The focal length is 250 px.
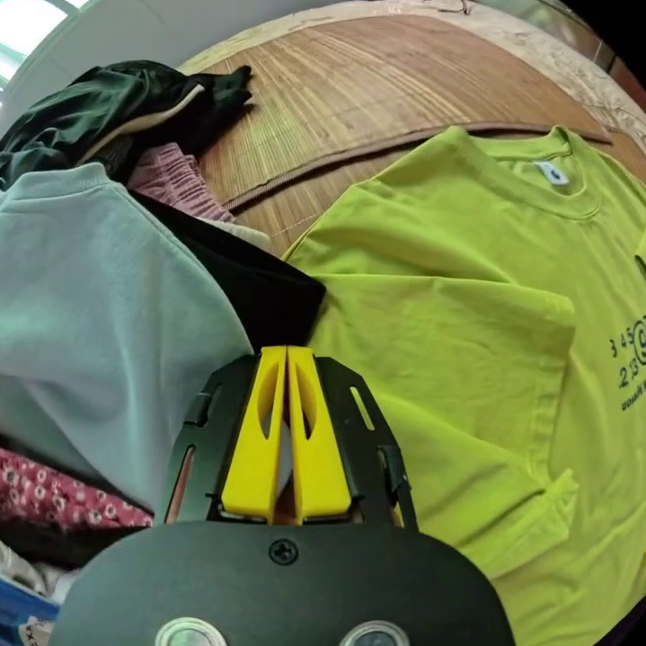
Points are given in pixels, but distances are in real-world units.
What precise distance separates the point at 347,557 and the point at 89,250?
211 mm

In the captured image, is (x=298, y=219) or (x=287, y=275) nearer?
(x=287, y=275)

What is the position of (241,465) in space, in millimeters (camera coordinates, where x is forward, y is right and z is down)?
(63, -23, 41)

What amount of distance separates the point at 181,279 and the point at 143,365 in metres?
0.06

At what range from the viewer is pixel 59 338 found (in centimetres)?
11.2

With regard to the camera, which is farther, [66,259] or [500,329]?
[500,329]

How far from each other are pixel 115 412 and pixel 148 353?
54 millimetres

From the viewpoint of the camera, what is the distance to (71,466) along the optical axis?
111mm

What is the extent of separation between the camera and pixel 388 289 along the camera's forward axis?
22.0 centimetres

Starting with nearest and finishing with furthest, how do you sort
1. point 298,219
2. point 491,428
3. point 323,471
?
point 323,471
point 491,428
point 298,219

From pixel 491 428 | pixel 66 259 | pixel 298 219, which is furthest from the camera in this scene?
pixel 298 219

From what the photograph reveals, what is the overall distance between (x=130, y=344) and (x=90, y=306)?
4.2cm

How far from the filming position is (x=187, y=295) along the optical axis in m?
0.15

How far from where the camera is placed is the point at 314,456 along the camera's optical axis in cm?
7.0

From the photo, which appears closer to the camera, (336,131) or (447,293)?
(447,293)

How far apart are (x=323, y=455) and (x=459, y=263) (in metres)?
0.21

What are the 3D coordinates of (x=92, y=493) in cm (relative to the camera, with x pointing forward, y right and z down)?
(10.8, -17.0, 12.5)

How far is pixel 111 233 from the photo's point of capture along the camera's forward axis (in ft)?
0.42

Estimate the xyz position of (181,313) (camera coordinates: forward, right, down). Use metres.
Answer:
(0.153, -0.093, -0.009)

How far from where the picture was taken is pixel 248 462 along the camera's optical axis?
64mm

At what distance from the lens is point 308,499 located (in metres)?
0.06

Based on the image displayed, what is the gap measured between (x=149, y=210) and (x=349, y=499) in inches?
8.24

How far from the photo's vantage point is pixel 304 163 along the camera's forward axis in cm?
28.8
